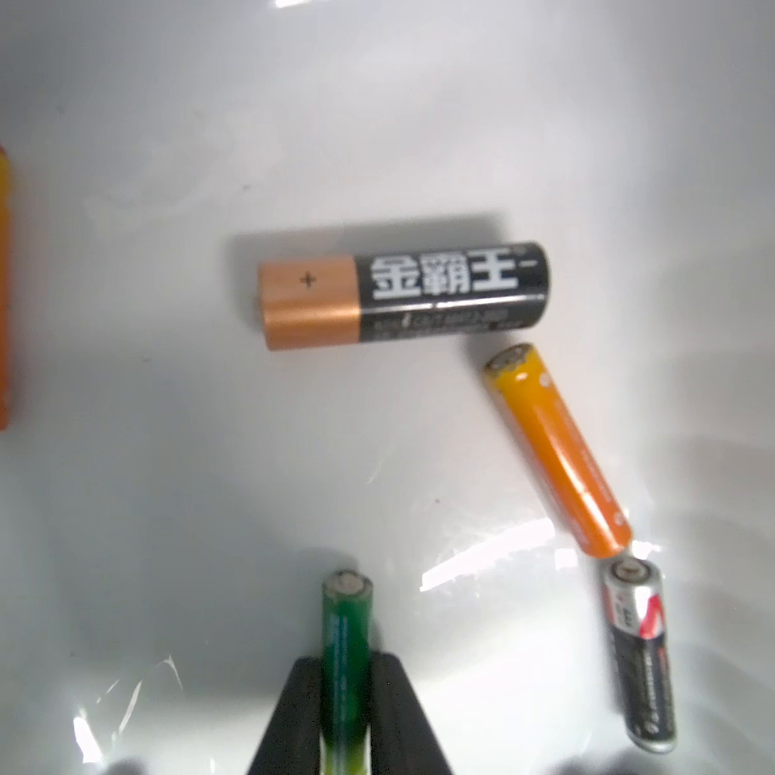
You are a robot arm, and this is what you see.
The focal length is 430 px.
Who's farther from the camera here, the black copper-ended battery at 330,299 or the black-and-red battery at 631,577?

black-and-red battery

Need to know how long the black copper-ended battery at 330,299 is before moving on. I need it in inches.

1.8

